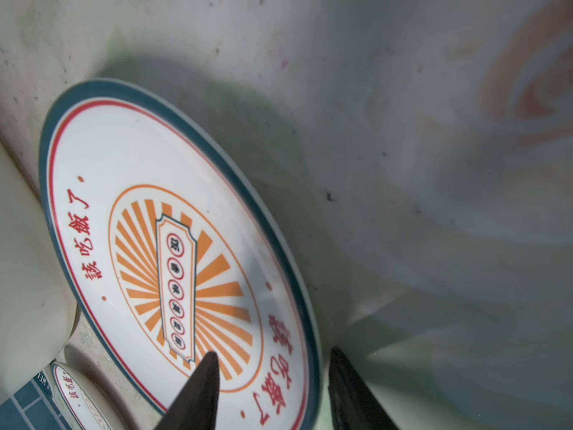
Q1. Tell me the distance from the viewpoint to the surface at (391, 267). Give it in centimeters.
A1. The depth of the surface at (391, 267) is 7.3 cm.

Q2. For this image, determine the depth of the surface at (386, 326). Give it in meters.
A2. The range from the camera to the surface at (386, 326) is 0.080 m.

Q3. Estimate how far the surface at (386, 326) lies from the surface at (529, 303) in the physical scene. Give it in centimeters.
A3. Measured point to point, the surface at (529, 303) and the surface at (386, 326) are 3.5 cm apart.

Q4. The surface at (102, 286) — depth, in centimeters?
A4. Relative to the camera, the surface at (102, 286) sits at a depth of 15.3 cm.

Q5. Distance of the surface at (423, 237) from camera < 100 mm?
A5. Yep

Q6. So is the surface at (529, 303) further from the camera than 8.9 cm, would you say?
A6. Nope

